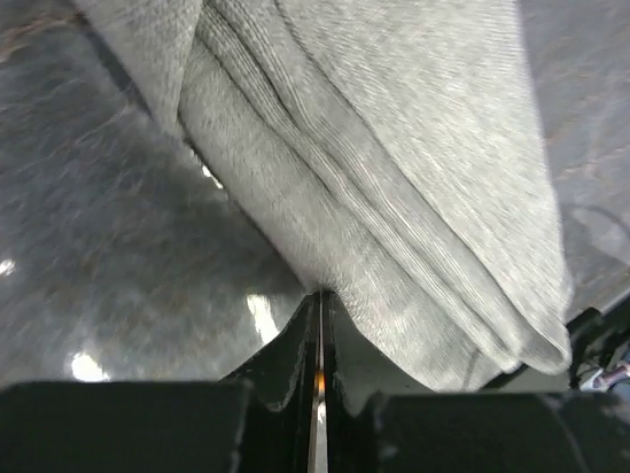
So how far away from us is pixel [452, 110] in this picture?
13.9 centimeters
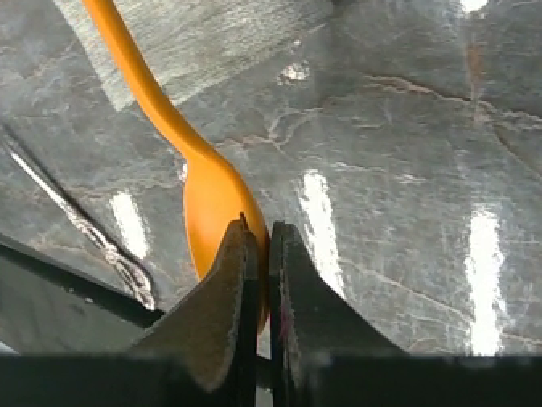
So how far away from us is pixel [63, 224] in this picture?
33.1 centimeters
